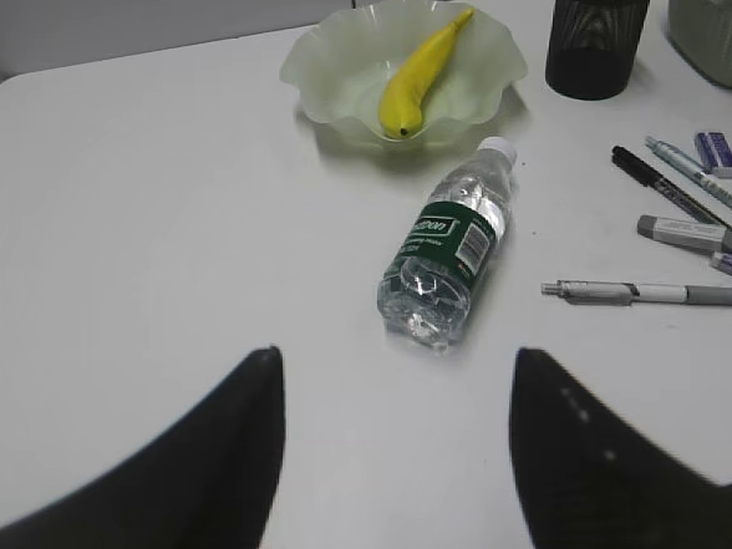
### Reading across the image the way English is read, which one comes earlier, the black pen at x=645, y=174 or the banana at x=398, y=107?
The banana.

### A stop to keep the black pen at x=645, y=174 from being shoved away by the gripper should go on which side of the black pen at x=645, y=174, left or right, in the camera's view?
Right.

